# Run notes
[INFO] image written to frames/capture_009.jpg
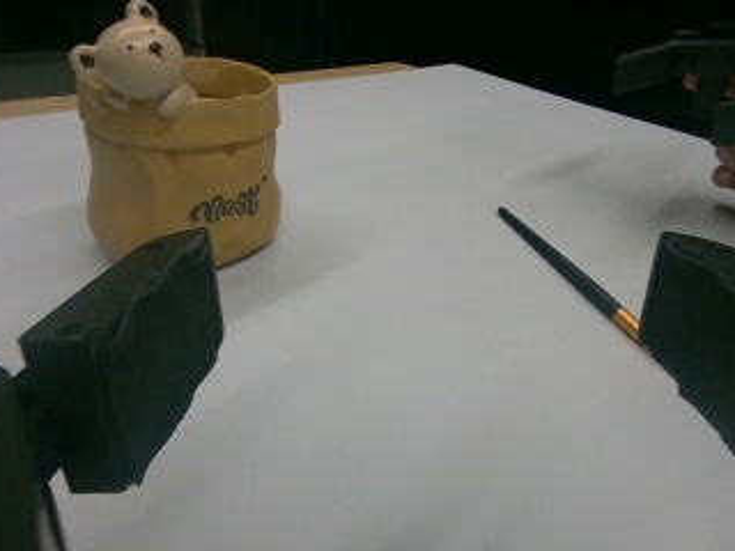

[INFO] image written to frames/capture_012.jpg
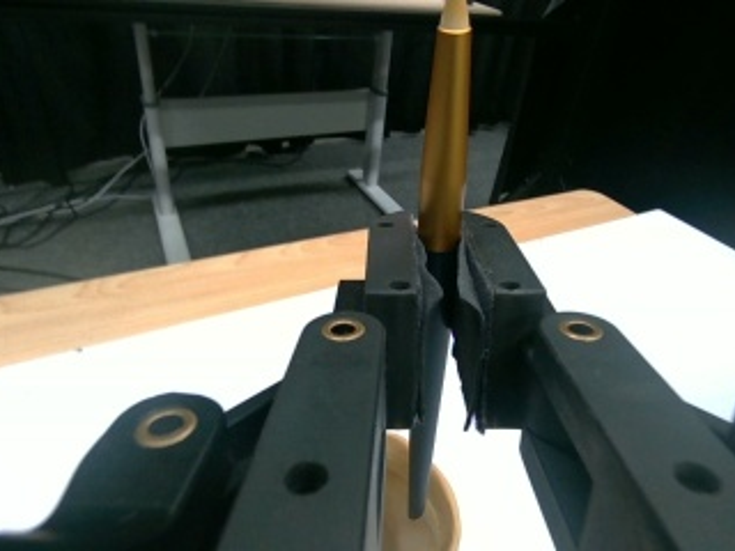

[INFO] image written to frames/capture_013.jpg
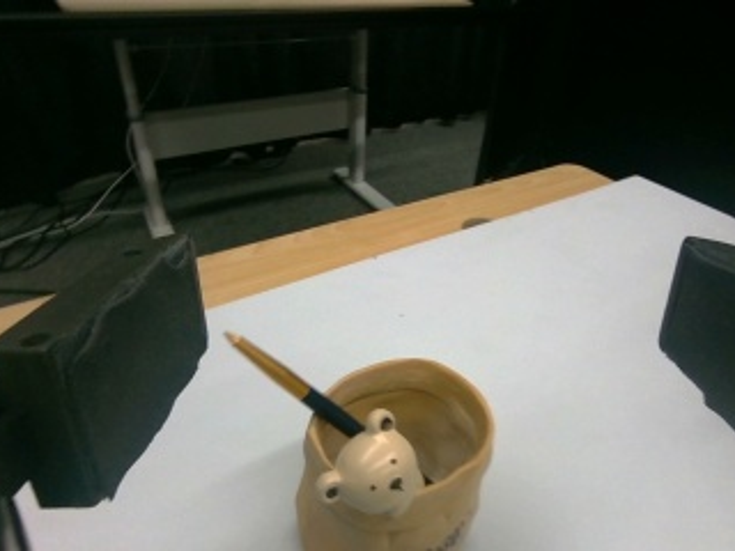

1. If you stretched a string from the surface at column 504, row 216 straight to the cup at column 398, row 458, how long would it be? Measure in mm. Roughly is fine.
~394 mm
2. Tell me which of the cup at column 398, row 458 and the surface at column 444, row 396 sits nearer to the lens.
The closer one is the cup at column 398, row 458.
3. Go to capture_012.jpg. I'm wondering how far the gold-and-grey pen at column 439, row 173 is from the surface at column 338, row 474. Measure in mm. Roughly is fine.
Roughly 67 mm.
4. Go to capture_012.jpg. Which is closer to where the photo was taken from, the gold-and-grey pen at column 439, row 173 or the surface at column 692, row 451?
The surface at column 692, row 451, it seems.
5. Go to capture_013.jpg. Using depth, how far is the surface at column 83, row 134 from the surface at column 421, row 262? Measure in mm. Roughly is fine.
It's about 1787 mm.
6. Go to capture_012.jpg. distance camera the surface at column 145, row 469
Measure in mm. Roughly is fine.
Roughly 55 mm.
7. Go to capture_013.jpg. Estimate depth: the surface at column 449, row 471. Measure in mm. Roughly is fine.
I'd estimate 241 mm.
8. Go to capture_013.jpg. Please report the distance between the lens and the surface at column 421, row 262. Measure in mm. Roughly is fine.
I'd say 439 mm.
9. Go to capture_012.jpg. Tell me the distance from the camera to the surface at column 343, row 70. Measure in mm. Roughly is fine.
Close to 1898 mm.
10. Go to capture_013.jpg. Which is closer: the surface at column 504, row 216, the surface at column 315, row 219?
That's the surface at column 504, row 216.
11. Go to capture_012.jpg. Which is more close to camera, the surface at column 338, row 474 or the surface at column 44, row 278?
That would be the surface at column 338, row 474.
